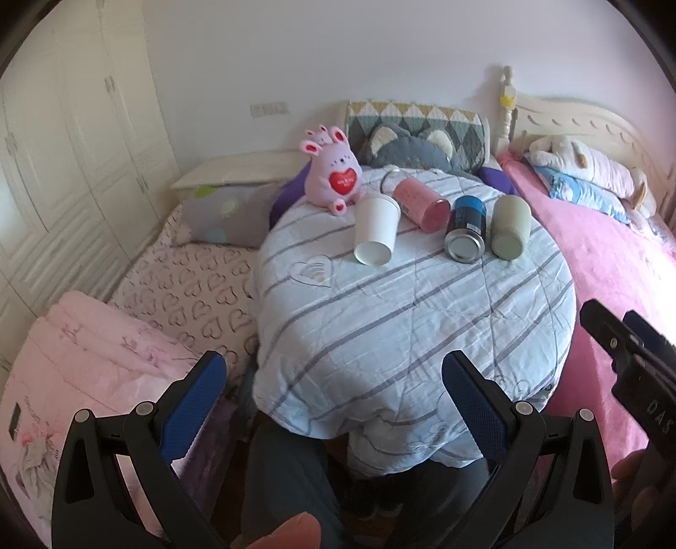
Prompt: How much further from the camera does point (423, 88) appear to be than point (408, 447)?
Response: 74.5 centimetres

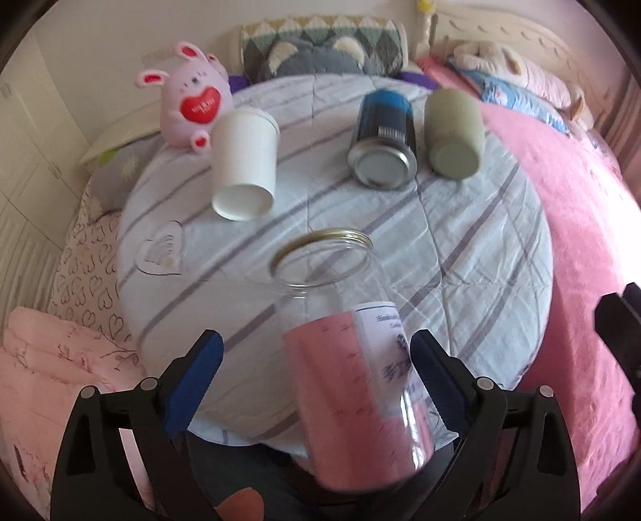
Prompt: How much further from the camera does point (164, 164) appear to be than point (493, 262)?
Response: 9.7 centimetres

